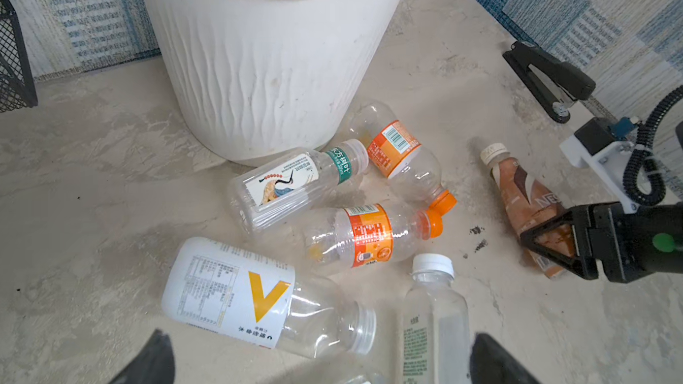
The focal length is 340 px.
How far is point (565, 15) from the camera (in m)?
0.633
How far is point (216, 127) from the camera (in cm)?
35.8
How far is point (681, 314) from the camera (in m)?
0.423
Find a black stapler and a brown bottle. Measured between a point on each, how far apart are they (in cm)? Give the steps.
Black stapler: at (542, 71), depth ≈ 57.5 cm
Brown bottle: at (531, 203), depth ≈ 39.6 cm
Gap in the image plane ≈ 22.4 cm
Depth gap = 57.5 - 39.6 = 17.9 cm
Distance = sqrt(gap in the image plane^2 + depth gap^2) = sqrt(22.4^2 + 17.9^2) = 28.7 cm
